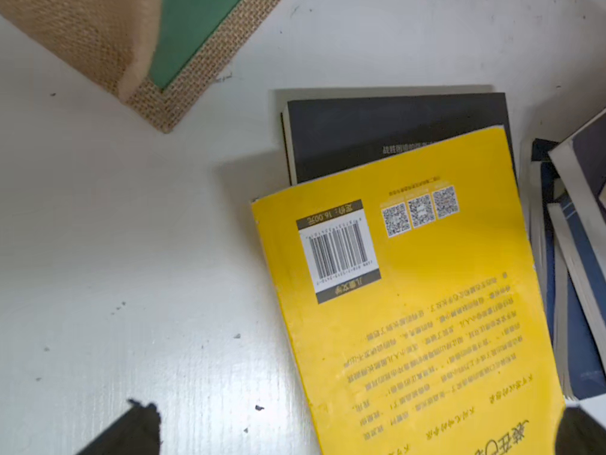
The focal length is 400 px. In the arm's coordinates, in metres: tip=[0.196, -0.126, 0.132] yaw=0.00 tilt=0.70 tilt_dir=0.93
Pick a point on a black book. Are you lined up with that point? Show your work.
Black book: pixel (394, 135)
Going straight down, the gripper lands at: (251, 325)
Gap right in the picture ≈ 0.074 m
Gap up in the picture ≈ 0.094 m
Picture right, in the arm's axes = (cos(yaw), sin(yaw)) = (cos(0.00), sin(0.00)) = (1.000, 0.000)
Picture up, in the arm's axes = (-sin(yaw), cos(yaw)) = (0.000, 1.000)
Move = gap right × picture right + gap up × picture up = 0.074 × (1.000, 0.000) + 0.094 × (0.000, 1.000) = (0.074, 0.094) m
New position = tip + move = (0.196, -0.126) + (0.074, 0.094) = (0.270, -0.032) m
Distance to move = √(0.074² + 0.094²) = 0.120 m
Lined up (within 0.02 m)? 0.120 ≥ 0.02, so no
